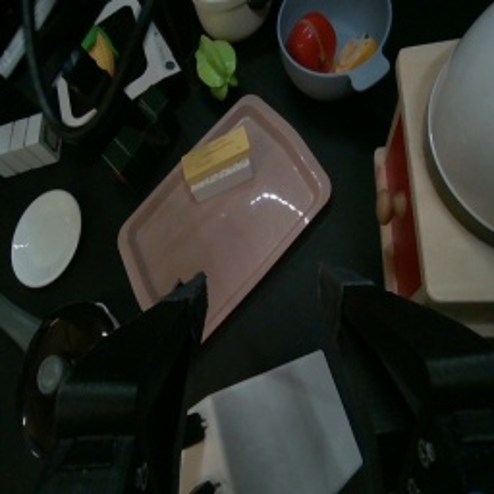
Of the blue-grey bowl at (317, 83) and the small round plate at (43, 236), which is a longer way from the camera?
the small round plate
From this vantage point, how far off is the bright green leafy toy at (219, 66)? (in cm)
~35.6 centimetres
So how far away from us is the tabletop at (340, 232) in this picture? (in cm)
~30.7 centimetres
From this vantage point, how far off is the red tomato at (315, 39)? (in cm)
~32.0 centimetres
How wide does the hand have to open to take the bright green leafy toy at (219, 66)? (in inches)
~1.9 inches
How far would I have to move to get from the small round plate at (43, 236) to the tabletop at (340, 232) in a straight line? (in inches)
~14.3 inches
